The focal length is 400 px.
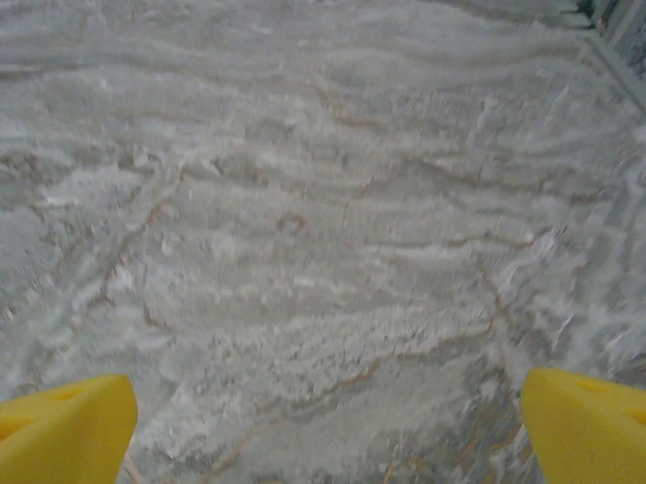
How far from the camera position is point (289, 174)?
230 mm

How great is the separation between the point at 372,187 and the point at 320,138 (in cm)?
5.1

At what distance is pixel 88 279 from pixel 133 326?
37 millimetres

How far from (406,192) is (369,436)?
0.129 metres

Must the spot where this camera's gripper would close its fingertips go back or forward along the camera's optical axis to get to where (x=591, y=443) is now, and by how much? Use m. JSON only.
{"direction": "back", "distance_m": 0.022}

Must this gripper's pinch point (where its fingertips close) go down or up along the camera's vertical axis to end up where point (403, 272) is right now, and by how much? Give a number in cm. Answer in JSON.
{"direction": "up", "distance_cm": 2.0}

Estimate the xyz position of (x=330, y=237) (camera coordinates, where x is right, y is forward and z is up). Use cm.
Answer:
(0.3, 20.5, 0.2)

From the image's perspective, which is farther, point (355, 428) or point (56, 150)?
point (56, 150)

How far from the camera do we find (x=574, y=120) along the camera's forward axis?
259 millimetres

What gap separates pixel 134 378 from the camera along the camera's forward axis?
0.537ft

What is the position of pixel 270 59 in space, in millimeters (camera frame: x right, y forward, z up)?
(-42, 298, 138)

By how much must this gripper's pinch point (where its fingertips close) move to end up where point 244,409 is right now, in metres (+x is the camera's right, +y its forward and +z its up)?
(-0.033, 0.063, -0.032)

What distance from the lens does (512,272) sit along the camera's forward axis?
0.633 feet

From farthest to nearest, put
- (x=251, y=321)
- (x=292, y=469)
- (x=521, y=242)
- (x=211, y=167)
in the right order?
1. (x=211, y=167)
2. (x=521, y=242)
3. (x=251, y=321)
4. (x=292, y=469)

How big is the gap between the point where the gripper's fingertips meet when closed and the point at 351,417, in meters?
0.071

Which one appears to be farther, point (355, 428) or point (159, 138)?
point (159, 138)

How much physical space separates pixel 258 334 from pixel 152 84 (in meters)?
0.210

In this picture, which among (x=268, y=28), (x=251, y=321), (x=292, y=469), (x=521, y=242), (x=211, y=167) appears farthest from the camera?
(x=268, y=28)

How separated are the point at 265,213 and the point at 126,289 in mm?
78

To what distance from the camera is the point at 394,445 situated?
150 mm

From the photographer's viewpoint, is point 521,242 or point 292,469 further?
point 521,242

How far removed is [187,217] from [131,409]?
0.435 feet

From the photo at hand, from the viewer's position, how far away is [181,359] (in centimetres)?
16.8

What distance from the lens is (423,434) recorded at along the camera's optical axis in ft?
0.498

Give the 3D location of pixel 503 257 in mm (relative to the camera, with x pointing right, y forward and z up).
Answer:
(90, 198, -8)

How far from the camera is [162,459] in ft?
0.482

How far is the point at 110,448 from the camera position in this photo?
85mm
